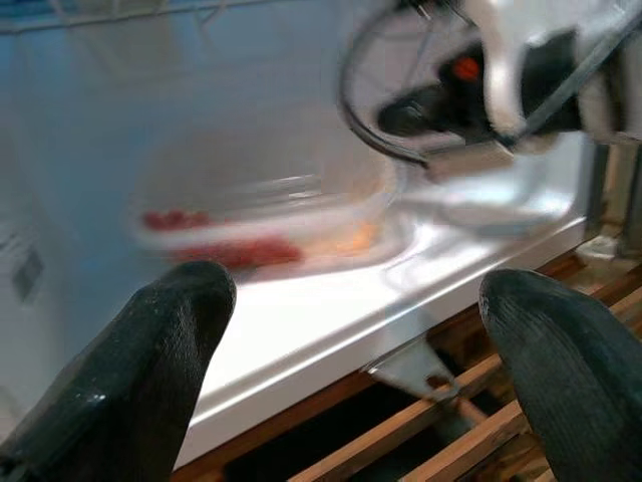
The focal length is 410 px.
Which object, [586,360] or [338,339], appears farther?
[338,339]

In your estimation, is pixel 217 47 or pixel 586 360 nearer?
pixel 586 360

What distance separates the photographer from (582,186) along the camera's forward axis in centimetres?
28.4

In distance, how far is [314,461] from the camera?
0.207 meters

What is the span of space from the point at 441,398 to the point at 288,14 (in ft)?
1.068

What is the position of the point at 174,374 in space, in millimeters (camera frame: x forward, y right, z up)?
(69, -26, -23)

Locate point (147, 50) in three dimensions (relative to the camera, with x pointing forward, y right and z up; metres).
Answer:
(0.307, -0.137, 0.146)

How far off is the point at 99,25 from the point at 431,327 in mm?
313

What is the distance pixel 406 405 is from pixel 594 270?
166 millimetres

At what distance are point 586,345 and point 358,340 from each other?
16.4 cm

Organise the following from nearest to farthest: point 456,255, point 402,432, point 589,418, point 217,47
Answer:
point 589,418 < point 402,432 < point 456,255 < point 217,47

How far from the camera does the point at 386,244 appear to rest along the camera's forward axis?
0.280m

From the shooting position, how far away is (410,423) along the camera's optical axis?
0.674 feet

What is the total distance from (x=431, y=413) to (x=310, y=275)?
0.105 m

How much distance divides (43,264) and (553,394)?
0.305 m

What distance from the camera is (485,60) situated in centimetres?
19.2

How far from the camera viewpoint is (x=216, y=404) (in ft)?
0.628

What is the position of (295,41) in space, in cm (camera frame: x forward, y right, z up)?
(35.9, -2.8, 17.8)

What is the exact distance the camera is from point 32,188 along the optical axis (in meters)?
0.285

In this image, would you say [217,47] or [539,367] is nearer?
[539,367]

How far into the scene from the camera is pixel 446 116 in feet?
0.804

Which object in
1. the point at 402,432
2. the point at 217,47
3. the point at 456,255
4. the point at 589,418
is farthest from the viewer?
the point at 217,47

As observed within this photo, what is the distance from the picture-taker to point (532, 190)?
1.008 ft
